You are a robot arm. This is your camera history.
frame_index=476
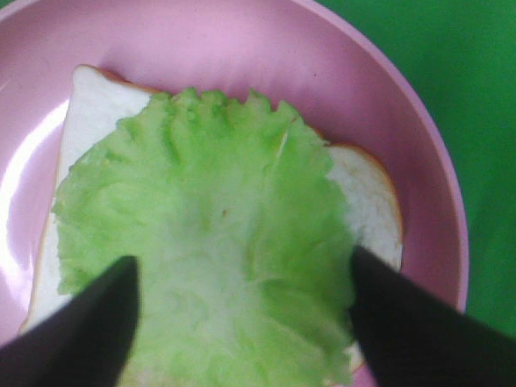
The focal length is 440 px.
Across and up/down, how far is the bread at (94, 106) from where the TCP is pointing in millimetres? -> 49 mm to the left and 37 mm up
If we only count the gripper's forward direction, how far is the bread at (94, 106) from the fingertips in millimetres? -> 53 mm
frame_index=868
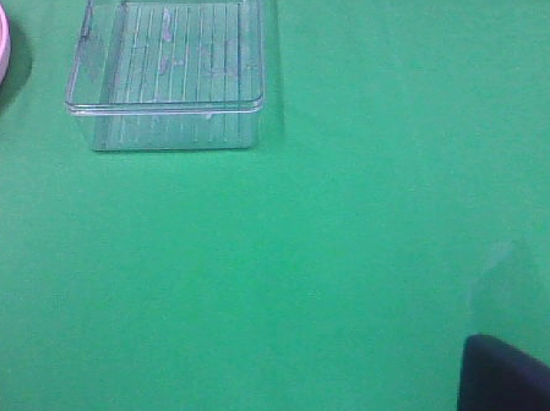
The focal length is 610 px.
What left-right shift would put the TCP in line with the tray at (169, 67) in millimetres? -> 30 mm to the left
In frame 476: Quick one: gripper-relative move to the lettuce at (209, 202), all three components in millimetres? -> 8 mm to the left, 7 mm up and 37 mm forward
